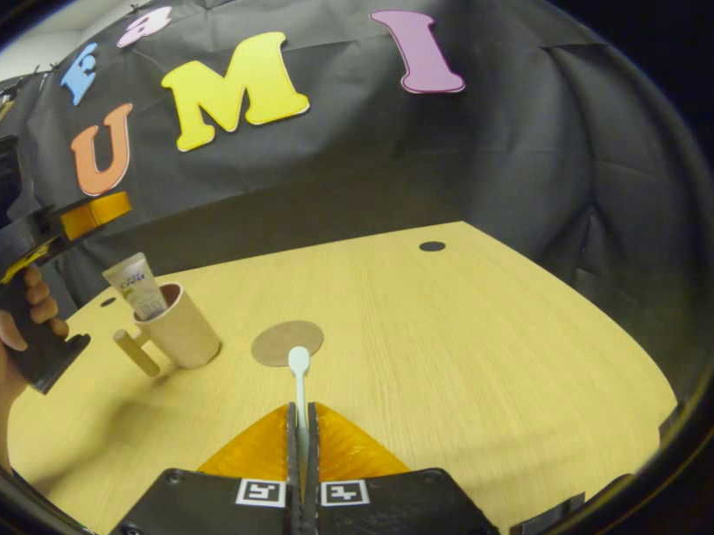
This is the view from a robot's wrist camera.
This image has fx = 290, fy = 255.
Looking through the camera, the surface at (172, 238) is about 64.4 cm away.
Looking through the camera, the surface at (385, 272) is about 48.0 cm away.
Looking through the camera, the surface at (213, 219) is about 63.4 cm away.
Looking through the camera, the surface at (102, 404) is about 20.7 cm away.
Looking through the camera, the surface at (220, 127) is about 54.1 cm away.
